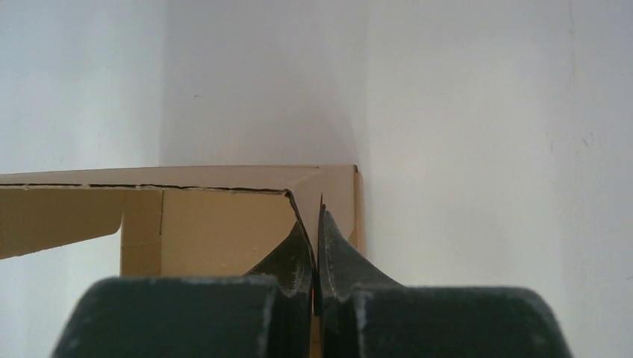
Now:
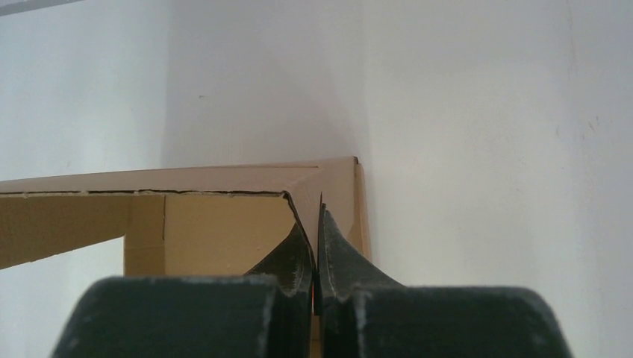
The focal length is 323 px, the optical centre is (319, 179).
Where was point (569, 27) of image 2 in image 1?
[571, 38]
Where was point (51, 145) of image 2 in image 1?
[43, 140]
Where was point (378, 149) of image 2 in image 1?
[376, 156]
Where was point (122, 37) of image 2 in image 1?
[114, 29]
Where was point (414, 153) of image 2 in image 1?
[412, 161]
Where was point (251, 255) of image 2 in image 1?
[248, 256]
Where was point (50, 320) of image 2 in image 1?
[49, 314]
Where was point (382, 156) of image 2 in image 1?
[380, 163]
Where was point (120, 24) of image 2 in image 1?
[112, 15]
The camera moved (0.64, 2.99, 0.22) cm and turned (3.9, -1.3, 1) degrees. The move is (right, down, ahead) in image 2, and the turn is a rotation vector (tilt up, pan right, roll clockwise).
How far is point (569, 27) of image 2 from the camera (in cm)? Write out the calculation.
Same point in image 1: (571, 38)
Lens distortion: small
With the camera's turn undone = (571, 38) rotated by (-3.9, 1.3, -1) degrees = (574, 57)
Parallax in y = 57 - 27 = 30 px
Pixels from centre = 57 - 179 = -122 px
Depth = (focal length · move down - pixels from centre · move ahead) / parallax = (323 · 2.99 - (-122) · 0.22) / 30 = (965.77 - (-26.84)) / 30 = 992.61 / 30 = 33.1 cm
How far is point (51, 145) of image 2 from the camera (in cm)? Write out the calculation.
Same point in image 1: (43, 140)
Lens distortion: small
With the camera's turn undone = (43, 140) rotated by (-3.9, 1.3, -1) degrees = (56, 167)
Parallax in y = 167 - 145 = 22 px
Pixels from centre = 167 - 179 = -12 px
Depth = (focal length · move down - pixels from centre · move ahead) / parallax = (323 · 2.99 - (-12) · 0.22) / 22 = (965.77 - (-2.64)) / 22 = 968.41 / 22 = 44.0 cm
